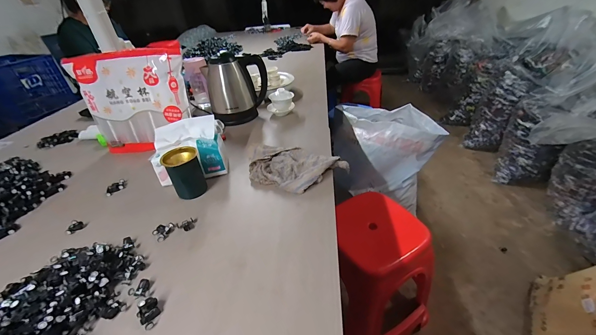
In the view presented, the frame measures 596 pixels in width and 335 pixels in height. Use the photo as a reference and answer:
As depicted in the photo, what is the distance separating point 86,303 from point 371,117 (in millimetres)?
1155

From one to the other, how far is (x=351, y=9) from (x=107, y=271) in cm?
194.2

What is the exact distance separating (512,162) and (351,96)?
129.5cm

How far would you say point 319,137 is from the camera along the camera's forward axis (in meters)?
0.77

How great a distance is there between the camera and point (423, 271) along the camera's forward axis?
2.620 ft

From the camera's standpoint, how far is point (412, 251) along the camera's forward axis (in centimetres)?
74.2

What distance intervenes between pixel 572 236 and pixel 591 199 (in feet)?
0.69

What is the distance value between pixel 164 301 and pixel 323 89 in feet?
3.10

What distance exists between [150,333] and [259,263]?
6.94 inches

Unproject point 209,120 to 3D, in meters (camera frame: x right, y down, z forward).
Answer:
(-0.231, -0.123, 0.675)

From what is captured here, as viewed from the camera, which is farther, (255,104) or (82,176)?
(255,104)

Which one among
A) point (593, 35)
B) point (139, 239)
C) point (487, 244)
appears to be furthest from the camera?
point (593, 35)

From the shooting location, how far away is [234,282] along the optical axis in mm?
417

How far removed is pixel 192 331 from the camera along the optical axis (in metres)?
0.36

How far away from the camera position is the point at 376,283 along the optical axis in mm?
742

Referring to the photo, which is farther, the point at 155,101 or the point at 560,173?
the point at 560,173

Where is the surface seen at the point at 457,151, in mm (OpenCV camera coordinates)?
(1162, -116, 1870)

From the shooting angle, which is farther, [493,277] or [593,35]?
[593,35]

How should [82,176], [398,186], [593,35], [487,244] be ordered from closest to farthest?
[82,176] < [398,186] < [487,244] < [593,35]

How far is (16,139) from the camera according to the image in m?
0.93

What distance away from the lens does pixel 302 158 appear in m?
0.62

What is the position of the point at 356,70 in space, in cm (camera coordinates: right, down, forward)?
(51.0, -84.9, 225.2)

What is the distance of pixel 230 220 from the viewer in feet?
1.73
